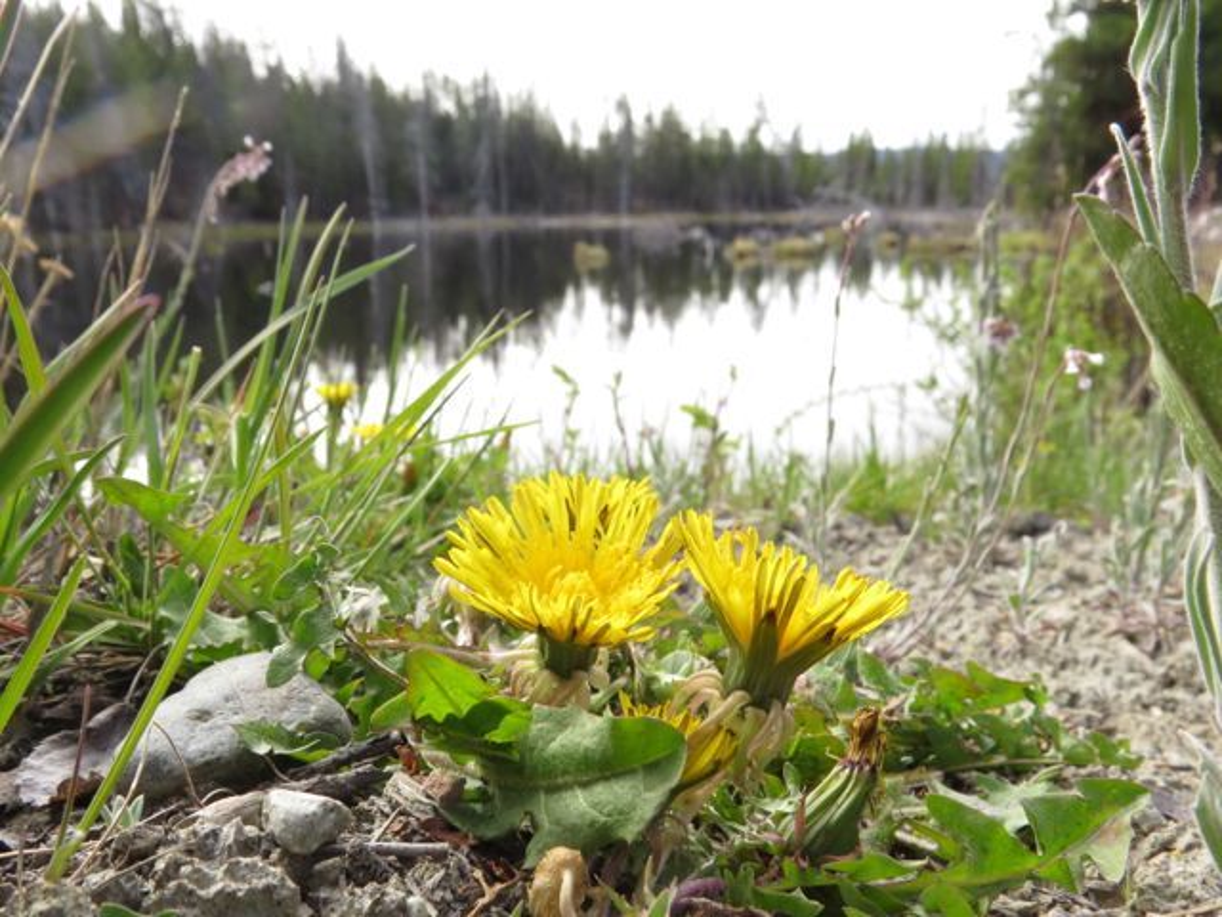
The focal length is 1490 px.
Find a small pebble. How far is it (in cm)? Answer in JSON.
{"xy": [304, 820], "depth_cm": 25.8}
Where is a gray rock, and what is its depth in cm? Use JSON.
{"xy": [216, 721], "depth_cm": 29.0}
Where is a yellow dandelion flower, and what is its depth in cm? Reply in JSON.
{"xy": [566, 564], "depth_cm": 26.7}
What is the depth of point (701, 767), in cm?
25.7
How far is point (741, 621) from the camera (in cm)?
25.8
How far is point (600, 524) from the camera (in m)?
0.272
